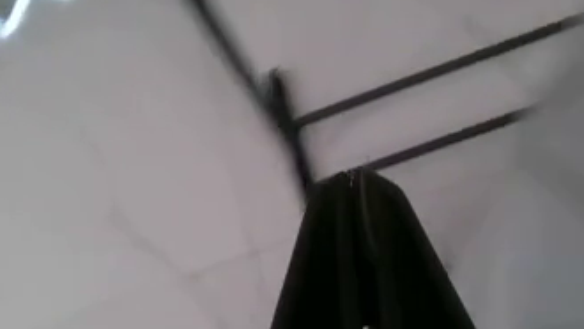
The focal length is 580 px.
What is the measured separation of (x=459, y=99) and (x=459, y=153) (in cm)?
10.9

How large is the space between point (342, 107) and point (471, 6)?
326mm

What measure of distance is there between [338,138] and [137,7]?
61.8 cm

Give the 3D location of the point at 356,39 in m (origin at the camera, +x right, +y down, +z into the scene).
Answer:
(0.133, -0.252, 1.186)

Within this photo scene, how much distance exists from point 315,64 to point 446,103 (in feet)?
0.917

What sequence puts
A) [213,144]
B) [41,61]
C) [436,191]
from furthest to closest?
1. [41,61]
2. [213,144]
3. [436,191]

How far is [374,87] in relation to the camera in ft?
3.706

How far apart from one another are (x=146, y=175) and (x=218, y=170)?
0.160 metres

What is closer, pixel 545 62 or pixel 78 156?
pixel 545 62

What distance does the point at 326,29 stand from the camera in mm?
1215

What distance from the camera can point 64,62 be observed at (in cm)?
137.1

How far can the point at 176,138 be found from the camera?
1.202 metres

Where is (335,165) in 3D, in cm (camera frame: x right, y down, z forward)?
(8.3, 0.3, 107.5)

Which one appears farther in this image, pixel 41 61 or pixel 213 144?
pixel 41 61

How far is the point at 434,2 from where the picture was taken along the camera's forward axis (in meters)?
1.172

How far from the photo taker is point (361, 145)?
1086 mm

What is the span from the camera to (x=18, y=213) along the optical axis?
1.226 m

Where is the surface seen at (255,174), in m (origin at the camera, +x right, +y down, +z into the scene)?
(-0.069, 0.021, 1.120)

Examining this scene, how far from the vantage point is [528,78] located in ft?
3.458

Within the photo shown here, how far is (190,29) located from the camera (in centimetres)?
131.0

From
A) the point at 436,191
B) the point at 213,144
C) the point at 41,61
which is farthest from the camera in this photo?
the point at 41,61

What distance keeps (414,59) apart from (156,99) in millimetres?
551
